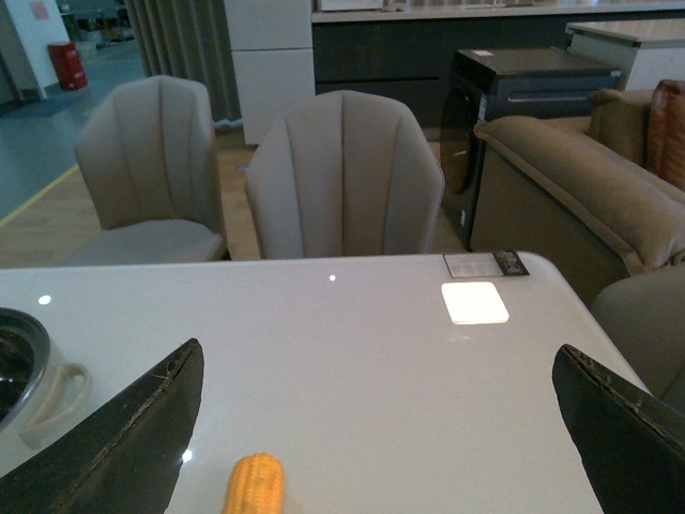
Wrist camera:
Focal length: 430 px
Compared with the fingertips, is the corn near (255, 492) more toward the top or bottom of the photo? bottom
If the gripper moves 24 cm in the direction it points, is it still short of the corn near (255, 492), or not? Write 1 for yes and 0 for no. 0
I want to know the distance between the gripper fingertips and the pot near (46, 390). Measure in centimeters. 39.1 cm
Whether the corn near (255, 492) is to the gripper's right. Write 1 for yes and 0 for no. 0
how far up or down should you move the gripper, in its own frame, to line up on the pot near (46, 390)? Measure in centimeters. 21.3 cm down
